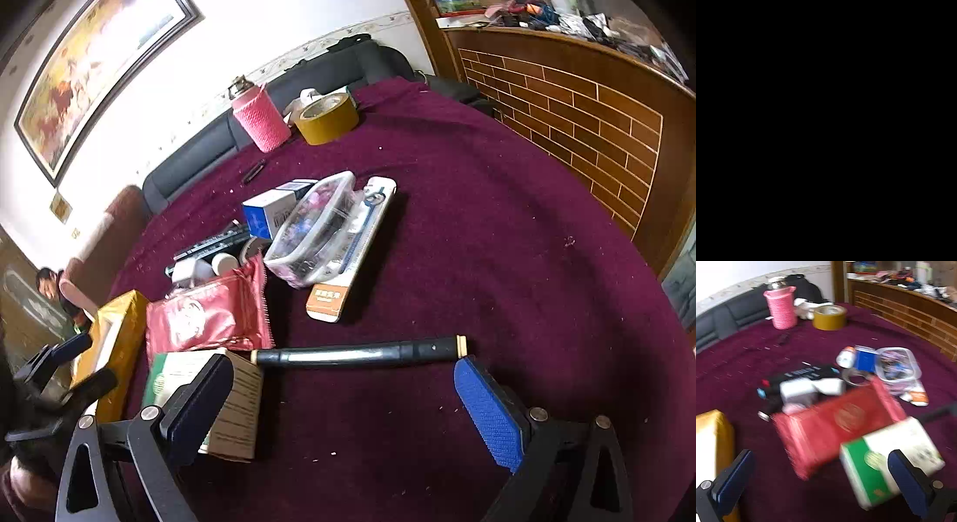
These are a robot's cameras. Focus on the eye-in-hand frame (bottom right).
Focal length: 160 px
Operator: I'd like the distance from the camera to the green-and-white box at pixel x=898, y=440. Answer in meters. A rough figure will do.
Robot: 0.16 m
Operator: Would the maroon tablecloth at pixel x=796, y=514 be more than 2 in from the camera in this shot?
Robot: yes
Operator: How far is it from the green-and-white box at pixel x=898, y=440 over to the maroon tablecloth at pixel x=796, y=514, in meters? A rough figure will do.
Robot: 0.15 m
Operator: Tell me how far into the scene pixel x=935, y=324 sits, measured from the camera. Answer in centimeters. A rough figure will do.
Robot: 71 cm
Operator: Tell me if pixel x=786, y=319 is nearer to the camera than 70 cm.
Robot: yes
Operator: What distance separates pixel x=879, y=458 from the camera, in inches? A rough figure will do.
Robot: 6 in
